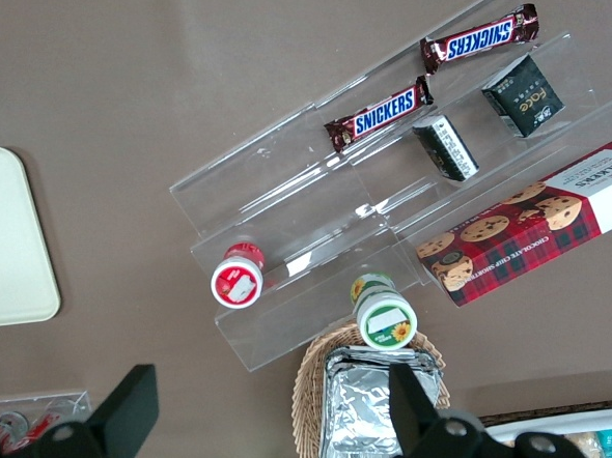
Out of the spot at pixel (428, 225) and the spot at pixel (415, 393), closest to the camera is the spot at pixel (415, 393).
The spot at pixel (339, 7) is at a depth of 0.51 m.
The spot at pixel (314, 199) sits 0.57 m from the camera.
